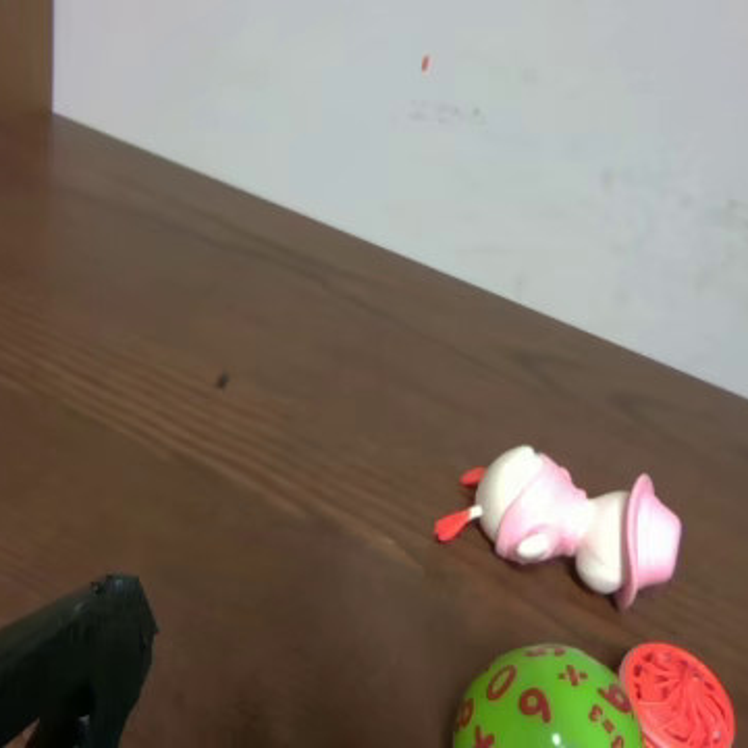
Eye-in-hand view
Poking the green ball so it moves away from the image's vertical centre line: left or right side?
left
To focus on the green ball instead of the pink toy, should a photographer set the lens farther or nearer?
nearer
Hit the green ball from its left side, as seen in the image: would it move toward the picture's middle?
no
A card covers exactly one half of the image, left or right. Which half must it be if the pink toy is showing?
left
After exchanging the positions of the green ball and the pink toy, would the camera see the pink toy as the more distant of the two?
no
